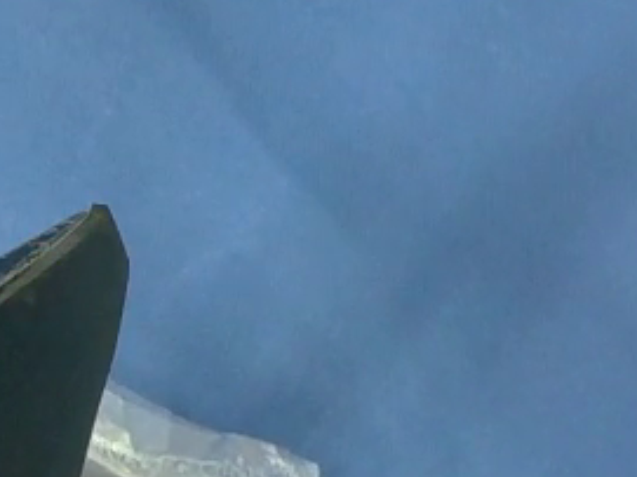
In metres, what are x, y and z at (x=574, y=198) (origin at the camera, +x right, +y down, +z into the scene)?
(0.066, -0.010, 0.257)

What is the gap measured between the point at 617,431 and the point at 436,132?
93mm

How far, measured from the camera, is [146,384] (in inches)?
9.63

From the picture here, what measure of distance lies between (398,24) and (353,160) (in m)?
0.035

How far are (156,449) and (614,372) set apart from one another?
11.7cm

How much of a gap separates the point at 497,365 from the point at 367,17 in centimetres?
9.3

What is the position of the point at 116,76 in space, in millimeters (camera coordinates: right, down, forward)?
(-45, -37, 233)

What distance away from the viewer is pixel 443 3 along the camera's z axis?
244 millimetres

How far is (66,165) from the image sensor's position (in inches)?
9.23

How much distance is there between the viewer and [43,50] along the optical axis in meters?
0.230

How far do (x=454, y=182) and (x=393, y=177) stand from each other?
0.016 meters

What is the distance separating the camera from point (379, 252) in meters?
0.250

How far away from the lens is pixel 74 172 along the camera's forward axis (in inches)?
9.25

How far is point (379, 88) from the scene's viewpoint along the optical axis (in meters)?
0.244

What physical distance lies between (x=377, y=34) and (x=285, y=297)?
67mm

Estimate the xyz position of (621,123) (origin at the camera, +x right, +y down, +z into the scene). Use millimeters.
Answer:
(79, -30, 257)

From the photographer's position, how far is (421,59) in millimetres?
245

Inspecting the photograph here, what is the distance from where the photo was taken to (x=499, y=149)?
0.826ft
